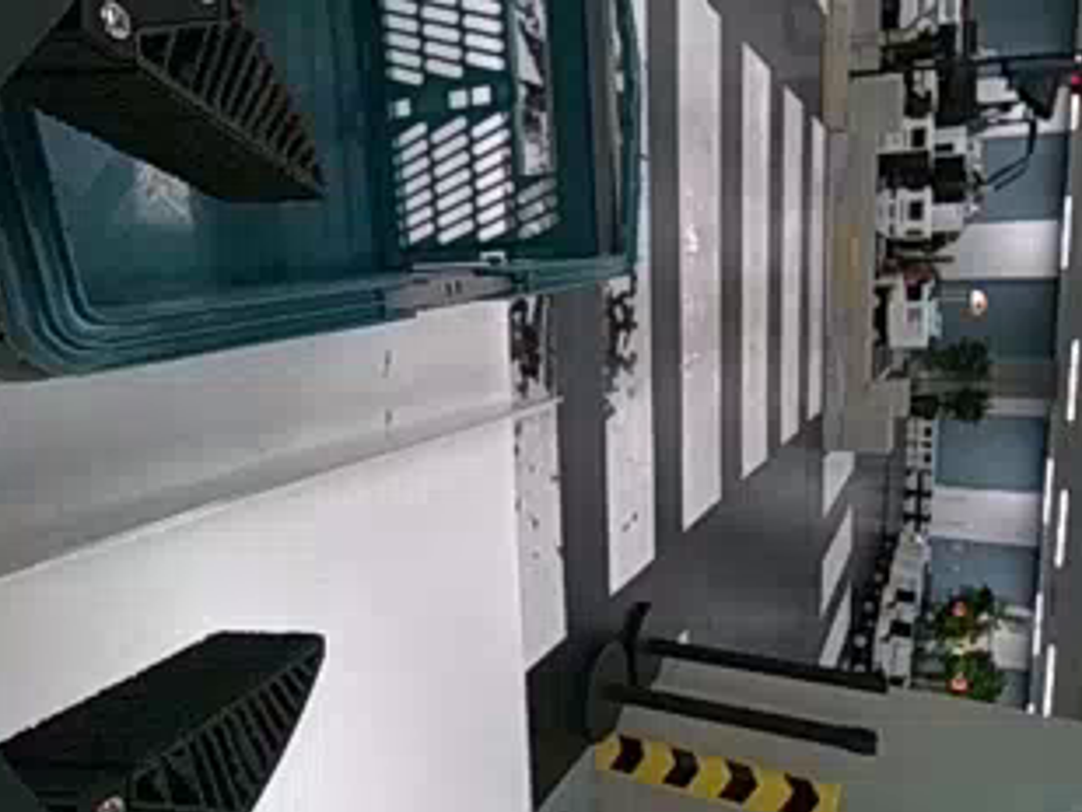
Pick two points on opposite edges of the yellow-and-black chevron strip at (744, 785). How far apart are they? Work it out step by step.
Real size ≈ 78.5 cm
Endpoints: (596, 748), (837, 809)
Size in the image = sqrt((837 - 596)^2 + (809 - 748)^2) = 249 px
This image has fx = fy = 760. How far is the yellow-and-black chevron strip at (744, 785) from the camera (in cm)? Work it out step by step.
Distance from the camera = focal length * real size / size in the image = 760 * 78.5 / 249 = 239.6 cm
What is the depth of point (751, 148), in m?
4.004
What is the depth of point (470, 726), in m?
0.557
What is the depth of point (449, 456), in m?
0.521
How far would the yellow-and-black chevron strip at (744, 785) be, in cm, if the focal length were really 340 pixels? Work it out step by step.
Distance from the camera = focal length * real size / size in the image = 340 * 78.5 / 249 = 107.2 cm
